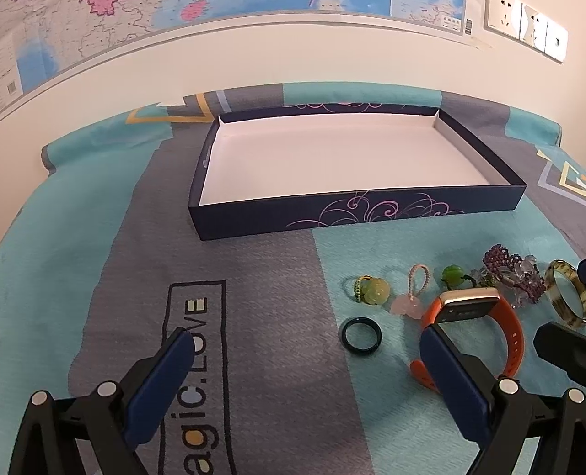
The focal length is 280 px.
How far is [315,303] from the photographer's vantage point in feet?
0.528

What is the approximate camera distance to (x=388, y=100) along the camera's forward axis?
1.208 ft

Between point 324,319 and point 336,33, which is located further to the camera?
point 336,33

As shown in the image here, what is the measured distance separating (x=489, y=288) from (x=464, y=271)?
3.9 cm

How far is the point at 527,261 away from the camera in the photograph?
14.7 cm

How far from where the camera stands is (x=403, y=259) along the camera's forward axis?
181mm

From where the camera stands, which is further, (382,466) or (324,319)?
(324,319)

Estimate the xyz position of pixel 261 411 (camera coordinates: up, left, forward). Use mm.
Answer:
(-84, 16, 116)

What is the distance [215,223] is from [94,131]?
343 millimetres

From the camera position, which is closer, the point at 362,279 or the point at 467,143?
the point at 362,279

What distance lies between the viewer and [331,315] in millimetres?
155

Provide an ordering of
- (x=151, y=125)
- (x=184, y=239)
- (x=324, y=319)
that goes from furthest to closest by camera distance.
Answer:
1. (x=151, y=125)
2. (x=184, y=239)
3. (x=324, y=319)

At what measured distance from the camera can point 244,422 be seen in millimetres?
112

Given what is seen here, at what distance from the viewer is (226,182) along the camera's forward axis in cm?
25.0

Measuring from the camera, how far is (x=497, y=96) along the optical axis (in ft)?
1.220

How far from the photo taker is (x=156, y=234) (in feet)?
0.684

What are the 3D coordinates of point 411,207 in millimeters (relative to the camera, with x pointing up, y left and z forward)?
(24, -90, 200)

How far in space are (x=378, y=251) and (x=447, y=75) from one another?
1.249 feet

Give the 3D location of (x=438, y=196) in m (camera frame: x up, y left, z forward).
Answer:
(0.033, -0.111, 0.194)

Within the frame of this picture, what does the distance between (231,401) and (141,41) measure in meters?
0.444

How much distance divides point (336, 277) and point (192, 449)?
13.1cm

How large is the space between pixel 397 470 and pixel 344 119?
13.67 inches

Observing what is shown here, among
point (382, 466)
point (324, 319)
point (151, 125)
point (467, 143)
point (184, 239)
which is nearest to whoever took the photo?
point (382, 466)
